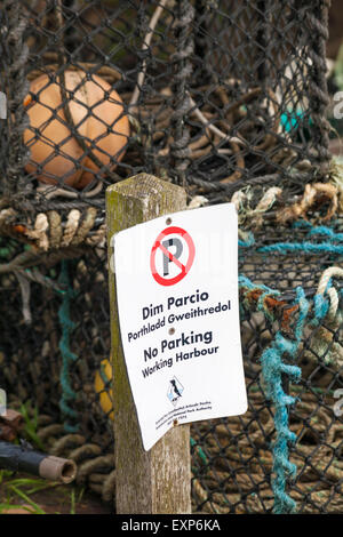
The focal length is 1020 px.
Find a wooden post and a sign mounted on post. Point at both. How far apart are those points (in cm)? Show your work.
Wooden post: at (173, 450), depth ~ 147.5 cm
Sign mounted on post: at (182, 318), depth ~ 143.5 cm
Gap in the image plane ~ 19.4 cm
Depth gap = 147.5 - 143.5 = 4.0 cm
Total distance = sqrt(gap in the image plane**2 + depth gap**2) = sqrt(19.4**2 + 4.0**2) = 19.8 cm
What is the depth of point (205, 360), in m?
1.468
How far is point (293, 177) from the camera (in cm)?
217.0
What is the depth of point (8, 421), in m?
2.064
